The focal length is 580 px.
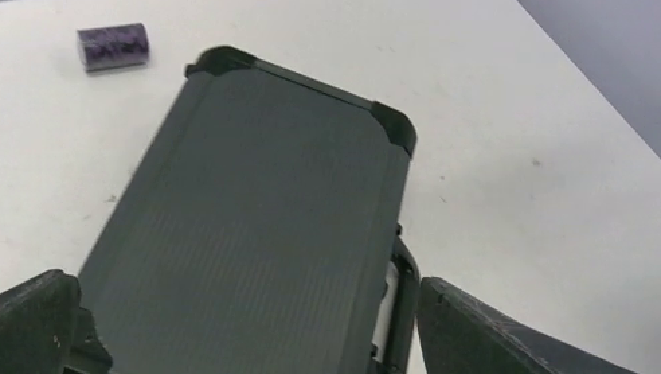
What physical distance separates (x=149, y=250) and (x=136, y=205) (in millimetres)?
39

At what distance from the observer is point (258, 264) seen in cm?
41.5

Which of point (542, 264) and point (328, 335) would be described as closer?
point (328, 335)

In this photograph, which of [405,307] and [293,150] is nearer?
[293,150]

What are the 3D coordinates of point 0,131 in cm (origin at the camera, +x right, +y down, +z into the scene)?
(-31.1, -5.3, 51.9)

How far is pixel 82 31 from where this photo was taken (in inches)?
22.42

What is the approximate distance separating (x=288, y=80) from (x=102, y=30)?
8.23 inches

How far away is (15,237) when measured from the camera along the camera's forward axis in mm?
467

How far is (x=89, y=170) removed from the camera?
526mm

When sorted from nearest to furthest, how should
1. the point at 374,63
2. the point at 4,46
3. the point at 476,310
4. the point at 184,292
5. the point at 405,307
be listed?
the point at 476,310, the point at 184,292, the point at 405,307, the point at 4,46, the point at 374,63

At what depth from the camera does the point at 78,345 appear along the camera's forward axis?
13.54 inches

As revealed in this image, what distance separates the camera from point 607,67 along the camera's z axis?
2.824 feet

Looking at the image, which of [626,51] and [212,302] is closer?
[212,302]

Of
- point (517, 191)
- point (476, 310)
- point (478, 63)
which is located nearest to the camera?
point (476, 310)

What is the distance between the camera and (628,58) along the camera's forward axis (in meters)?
0.835

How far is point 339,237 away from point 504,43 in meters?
0.504

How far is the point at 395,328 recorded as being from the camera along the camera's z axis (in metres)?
0.507

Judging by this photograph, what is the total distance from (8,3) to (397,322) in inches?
20.79

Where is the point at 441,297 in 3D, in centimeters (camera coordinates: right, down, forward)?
(2.4, 2.5, 13.2)

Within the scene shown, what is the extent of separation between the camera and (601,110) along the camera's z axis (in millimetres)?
811

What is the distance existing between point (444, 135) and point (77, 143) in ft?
1.326

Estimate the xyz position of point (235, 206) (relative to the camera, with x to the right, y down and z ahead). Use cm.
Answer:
(-7.3, 1.5, 43.7)

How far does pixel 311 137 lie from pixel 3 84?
31.7cm
